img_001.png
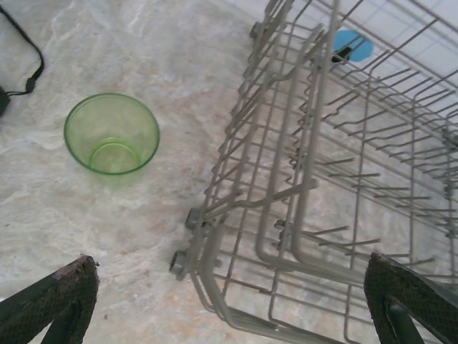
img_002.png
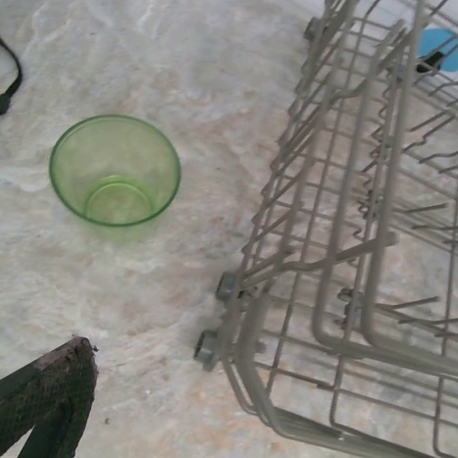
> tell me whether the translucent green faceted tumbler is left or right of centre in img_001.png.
left
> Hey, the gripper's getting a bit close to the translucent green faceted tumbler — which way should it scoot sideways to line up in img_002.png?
left
